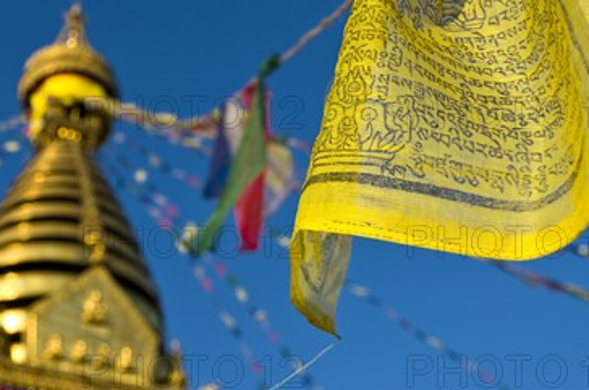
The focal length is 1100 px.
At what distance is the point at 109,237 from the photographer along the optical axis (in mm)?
15066

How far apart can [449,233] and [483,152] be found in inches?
11.6

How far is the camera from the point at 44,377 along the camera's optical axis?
1193cm

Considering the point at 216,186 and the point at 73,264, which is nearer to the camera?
the point at 216,186

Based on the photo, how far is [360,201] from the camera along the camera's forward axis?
2.90m

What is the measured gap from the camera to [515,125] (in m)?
3.18

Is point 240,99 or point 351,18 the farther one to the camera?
point 240,99

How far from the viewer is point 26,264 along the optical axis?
46.8ft

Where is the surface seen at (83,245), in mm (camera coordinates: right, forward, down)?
(-2817, 14618, 671)

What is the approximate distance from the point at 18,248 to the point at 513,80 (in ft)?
39.6

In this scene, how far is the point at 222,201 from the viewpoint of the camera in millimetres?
7983

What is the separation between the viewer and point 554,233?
291 cm

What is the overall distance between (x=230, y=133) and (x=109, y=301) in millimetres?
4309

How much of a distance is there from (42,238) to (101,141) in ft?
11.0

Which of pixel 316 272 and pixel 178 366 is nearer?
pixel 316 272

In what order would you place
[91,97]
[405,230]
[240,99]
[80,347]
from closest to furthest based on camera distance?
[405,230] < [240,99] < [80,347] < [91,97]

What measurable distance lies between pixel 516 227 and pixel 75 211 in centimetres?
1280

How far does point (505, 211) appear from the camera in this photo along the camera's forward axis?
3049mm

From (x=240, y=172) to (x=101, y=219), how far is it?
7.72 m

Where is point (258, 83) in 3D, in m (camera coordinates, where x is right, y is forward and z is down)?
(-0.26, 7.77, -0.79)

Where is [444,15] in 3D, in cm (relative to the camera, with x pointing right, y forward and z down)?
(46, 339, -55)

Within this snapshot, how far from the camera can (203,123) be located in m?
12.6

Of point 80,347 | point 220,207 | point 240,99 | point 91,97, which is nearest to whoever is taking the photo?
point 220,207
